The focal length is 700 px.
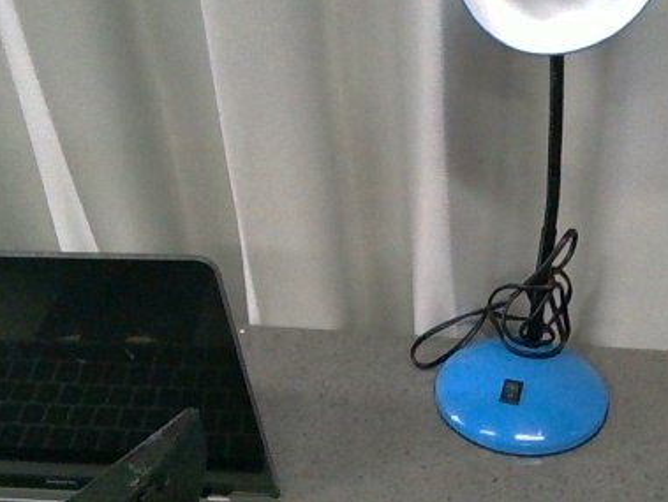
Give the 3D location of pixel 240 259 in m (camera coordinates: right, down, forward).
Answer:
(-0.087, 0.009, 0.690)

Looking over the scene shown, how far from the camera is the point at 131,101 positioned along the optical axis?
62.9cm

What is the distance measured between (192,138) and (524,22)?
1.162ft

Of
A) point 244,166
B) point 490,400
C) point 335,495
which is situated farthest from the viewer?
point 244,166

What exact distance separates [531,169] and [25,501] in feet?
1.483

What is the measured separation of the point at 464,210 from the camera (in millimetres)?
589

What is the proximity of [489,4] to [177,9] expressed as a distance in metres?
0.300

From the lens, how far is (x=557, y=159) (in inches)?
19.46

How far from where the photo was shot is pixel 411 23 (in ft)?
1.742

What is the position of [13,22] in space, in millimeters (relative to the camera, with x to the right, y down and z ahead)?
(-242, -175, 572)

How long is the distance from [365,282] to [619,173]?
259 mm

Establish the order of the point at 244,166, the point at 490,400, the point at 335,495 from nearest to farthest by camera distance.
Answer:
the point at 335,495 → the point at 490,400 → the point at 244,166

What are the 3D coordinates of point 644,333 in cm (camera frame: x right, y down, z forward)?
(28.2, 7.5, 60.7)

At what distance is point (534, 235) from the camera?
1.977ft

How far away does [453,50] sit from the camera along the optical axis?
525mm

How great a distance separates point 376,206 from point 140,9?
257mm

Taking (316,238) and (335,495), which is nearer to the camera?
(335,495)

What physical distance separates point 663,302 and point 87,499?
1.957 feet

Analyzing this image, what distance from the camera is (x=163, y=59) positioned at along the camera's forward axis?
63.1 cm

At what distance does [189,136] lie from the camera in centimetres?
66.2

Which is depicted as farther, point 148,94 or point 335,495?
point 148,94

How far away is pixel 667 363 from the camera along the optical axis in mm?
589
